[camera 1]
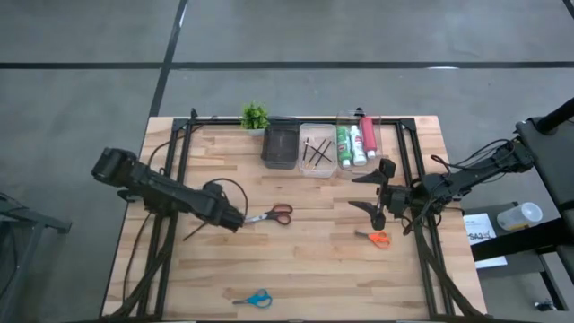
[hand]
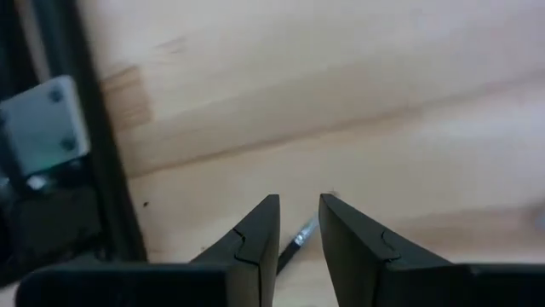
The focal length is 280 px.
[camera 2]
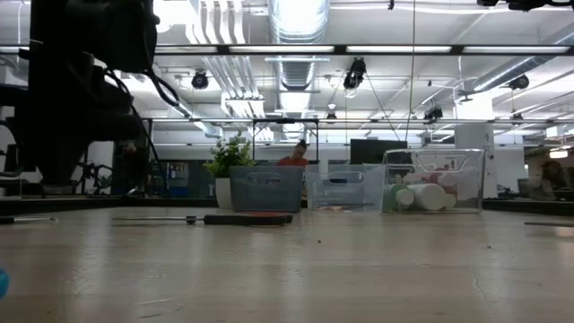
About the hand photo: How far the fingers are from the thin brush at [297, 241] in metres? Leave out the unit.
0.059
